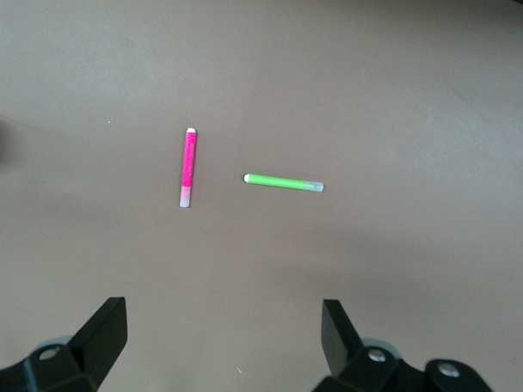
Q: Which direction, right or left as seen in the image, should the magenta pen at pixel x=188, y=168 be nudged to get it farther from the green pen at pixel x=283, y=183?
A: left
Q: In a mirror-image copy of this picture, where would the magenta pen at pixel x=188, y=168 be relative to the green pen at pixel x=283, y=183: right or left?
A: right
